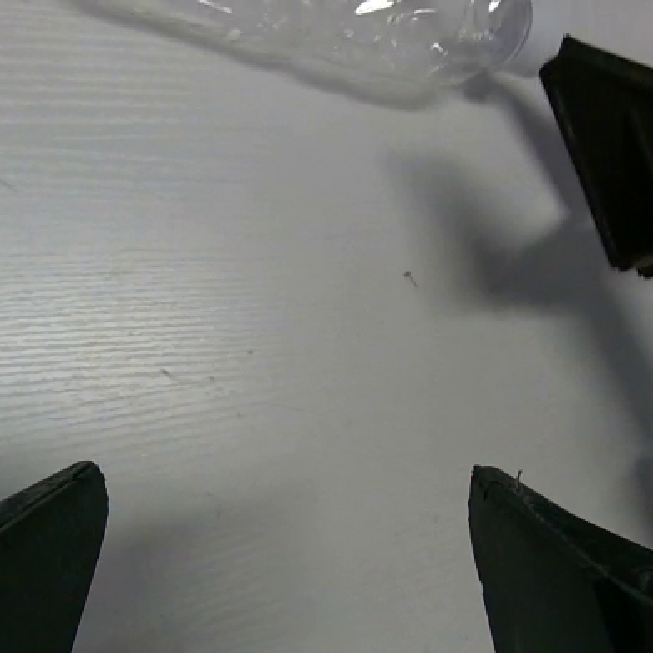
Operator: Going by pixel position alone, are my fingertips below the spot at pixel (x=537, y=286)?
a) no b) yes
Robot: b) yes
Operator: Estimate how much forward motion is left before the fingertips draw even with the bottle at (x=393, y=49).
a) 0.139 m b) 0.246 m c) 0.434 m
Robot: b) 0.246 m
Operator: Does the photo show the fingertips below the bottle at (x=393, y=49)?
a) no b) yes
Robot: b) yes
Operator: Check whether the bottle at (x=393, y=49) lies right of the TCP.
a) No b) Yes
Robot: b) Yes
